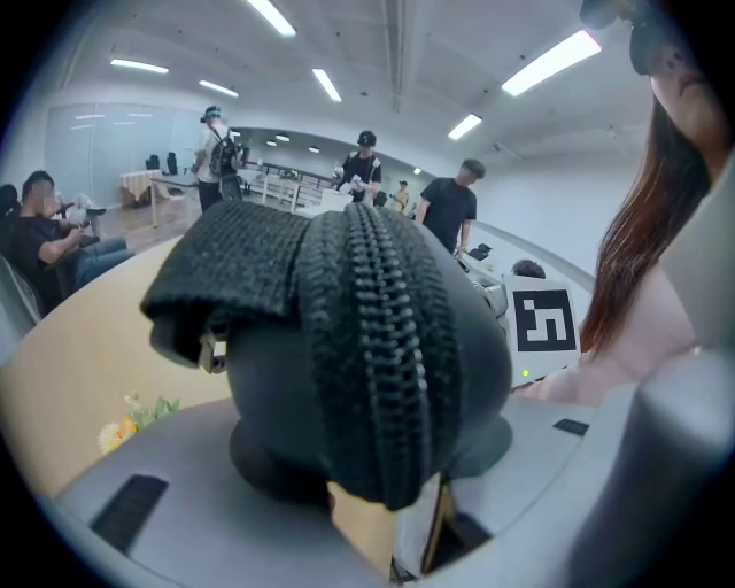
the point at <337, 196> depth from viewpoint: 4.6 ft
